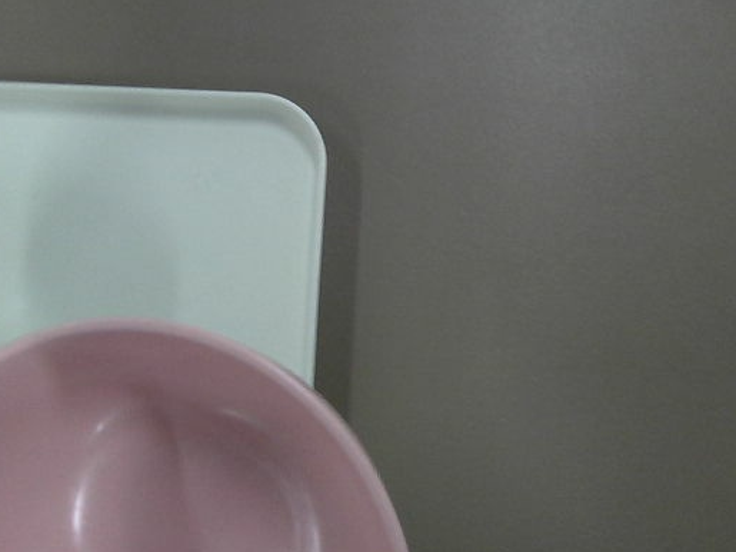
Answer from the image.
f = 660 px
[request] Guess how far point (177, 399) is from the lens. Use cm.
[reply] 20.0
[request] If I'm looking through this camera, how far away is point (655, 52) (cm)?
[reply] 32.1
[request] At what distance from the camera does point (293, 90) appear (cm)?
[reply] 33.2
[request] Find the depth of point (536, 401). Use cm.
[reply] 31.6
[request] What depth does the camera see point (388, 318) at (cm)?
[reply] 32.2
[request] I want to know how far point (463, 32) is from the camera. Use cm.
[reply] 32.8
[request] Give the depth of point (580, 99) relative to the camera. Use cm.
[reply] 32.2
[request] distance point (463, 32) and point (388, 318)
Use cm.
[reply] 14.8
